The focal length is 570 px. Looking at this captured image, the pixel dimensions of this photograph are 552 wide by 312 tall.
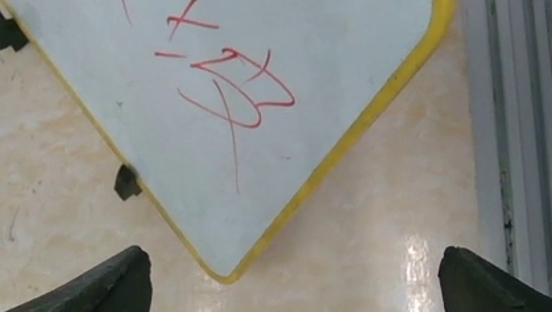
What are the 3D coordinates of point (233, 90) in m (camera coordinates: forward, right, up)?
(0.291, -0.021, 0.033)

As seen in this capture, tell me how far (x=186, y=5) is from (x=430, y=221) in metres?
0.236

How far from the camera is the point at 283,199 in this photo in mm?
298

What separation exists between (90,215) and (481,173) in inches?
11.88

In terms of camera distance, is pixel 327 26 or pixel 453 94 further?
pixel 453 94

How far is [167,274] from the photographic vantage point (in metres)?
0.432

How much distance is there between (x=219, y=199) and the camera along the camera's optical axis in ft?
1.137

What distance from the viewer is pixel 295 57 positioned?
249mm

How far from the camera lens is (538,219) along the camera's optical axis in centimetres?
43.3

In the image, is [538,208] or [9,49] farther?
[9,49]

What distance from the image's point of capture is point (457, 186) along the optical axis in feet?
1.364

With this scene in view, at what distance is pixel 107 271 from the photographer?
121mm

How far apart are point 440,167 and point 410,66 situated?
0.229 m

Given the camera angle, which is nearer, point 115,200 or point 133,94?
point 133,94

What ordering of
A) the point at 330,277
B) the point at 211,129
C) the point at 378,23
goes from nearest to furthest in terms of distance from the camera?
the point at 378,23 < the point at 211,129 < the point at 330,277

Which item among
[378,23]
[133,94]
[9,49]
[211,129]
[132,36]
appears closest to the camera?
[378,23]

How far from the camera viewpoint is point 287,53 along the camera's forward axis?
9.89 inches

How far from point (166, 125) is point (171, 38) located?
2.45 inches

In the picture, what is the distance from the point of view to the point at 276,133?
0.920ft

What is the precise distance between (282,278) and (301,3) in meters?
0.241

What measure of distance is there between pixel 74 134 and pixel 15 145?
49 mm

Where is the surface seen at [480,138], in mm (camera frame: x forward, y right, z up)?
(431, 158, 13)

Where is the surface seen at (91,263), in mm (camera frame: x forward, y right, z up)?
(441, -140, -83)
